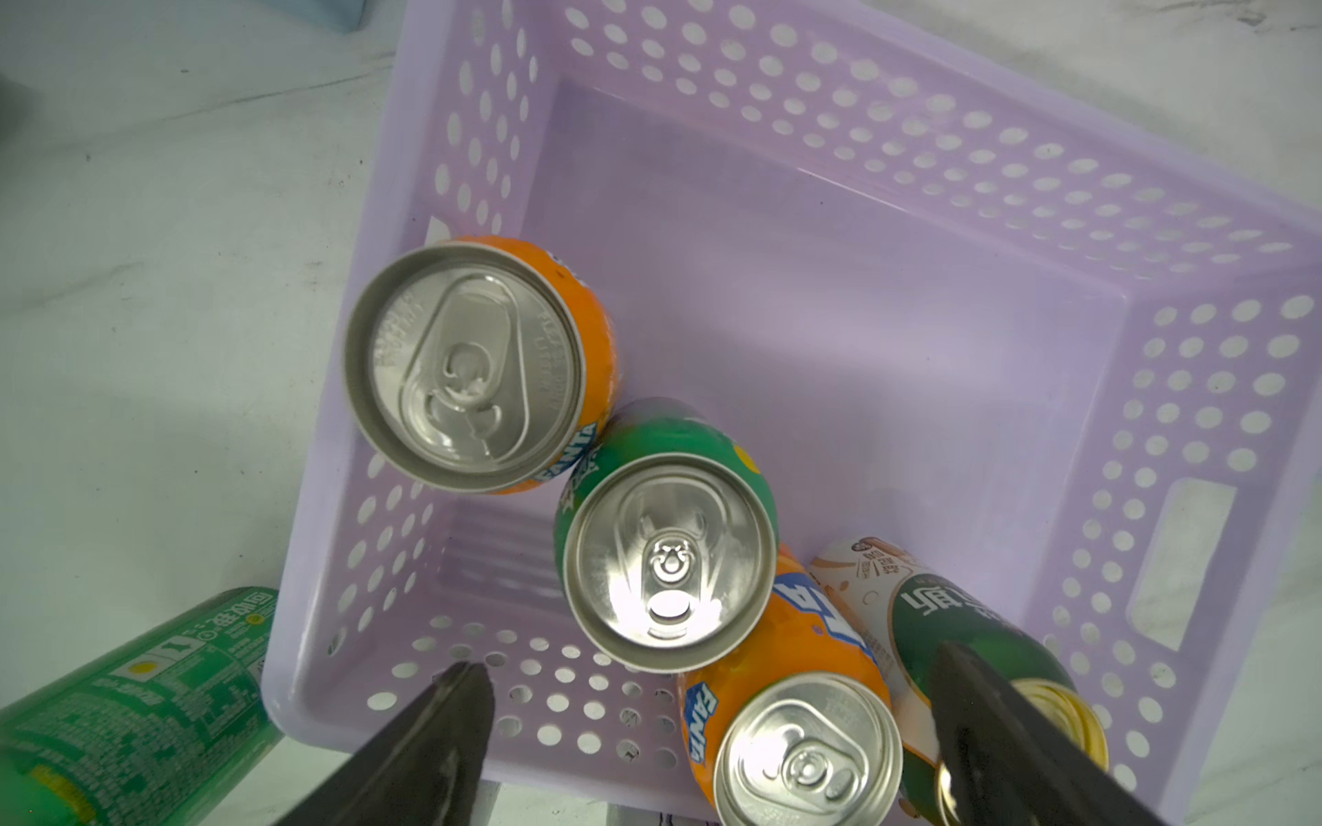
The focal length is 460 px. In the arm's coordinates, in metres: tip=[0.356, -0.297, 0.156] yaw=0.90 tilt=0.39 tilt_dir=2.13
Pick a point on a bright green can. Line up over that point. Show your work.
Bright green can: at (668, 531)
Spot straight below the gripper: (671, 614)
Gap right in the picture ≈ -0.001 m
Gap up in the picture ≈ 0.020 m
Picture right, in the arm's axes = (cos(yaw), sin(yaw)) = (cos(0.90), sin(0.90)) = (0.622, 0.783)
Picture up, in the arm's axes = (-sin(yaw), cos(yaw)) = (-0.783, 0.622)
Move = gap right * picture right + gap up * picture up = -0.001 * (0.622, 0.783) + 0.020 * (-0.783, 0.622) = (-0.016, 0.012) m
Target = tip + move = (0.356, -0.297) + (-0.016, 0.012) = (0.340, -0.285) m
Length of the move = sqrt((-0.016)^2 + 0.012^2) = 0.02000 m
Lined up before moving (within 0.02 m)? 0.02000 >= 0.02, so no
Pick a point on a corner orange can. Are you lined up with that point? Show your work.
Corner orange can: at (479, 339)
Spot straight below the gripper: (671, 614)
Gap right in the picture ≈ -0.044 m
Gap up in the picture ≈ 0.066 m
Picture right, in the arm's axes = (cos(yaw), sin(yaw)) = (cos(0.90), sin(0.90)) = (0.622, 0.783)
Picture up, in the arm's axes = (-sin(yaw), cos(yaw)) = (-0.783, 0.622)
Move = gap right * picture right + gap up * picture up = -0.044 * (0.622, 0.783) + 0.066 * (-0.783, 0.622) = (-0.079, 0.007) m
Target = tip + move = (0.356, -0.297) + (-0.079, 0.007) = (0.277, -0.290) m
Length of the move = sqrt((-0.079)^2 + 0.007^2) = 0.079 m
Lined up (within 0.02 m)? 0.079 >= 0.02, so no
